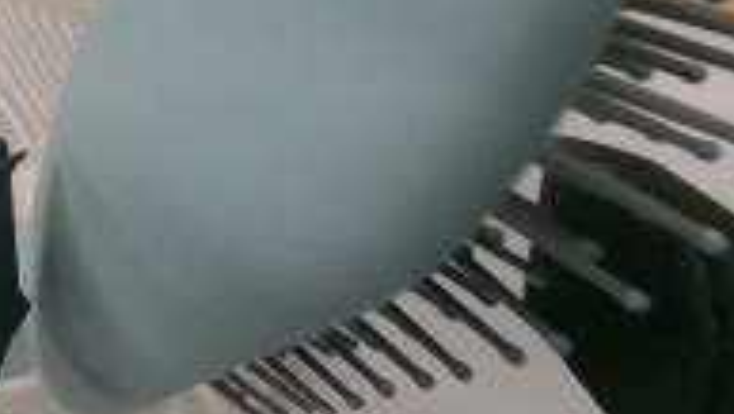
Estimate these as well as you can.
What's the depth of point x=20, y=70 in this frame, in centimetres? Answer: Depth: 21.4 cm.
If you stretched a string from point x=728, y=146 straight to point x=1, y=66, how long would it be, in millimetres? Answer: approx 204 mm
